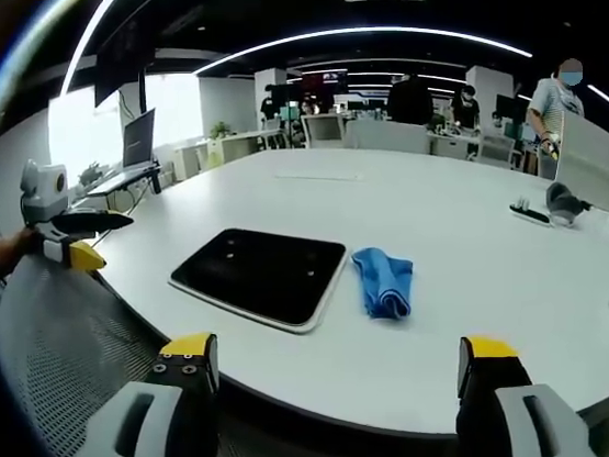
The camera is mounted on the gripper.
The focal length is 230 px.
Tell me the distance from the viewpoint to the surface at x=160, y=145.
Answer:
13.0 ft
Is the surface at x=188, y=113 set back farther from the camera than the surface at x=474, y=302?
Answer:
Yes
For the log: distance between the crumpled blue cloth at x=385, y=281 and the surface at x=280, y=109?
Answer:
14.5 ft
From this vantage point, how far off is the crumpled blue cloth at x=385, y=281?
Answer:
0.7 ft
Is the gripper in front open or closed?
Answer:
The gripper is open.
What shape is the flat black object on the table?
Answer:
Rectangular with rounded corners.
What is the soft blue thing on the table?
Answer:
It is a folded or rolled cloth.
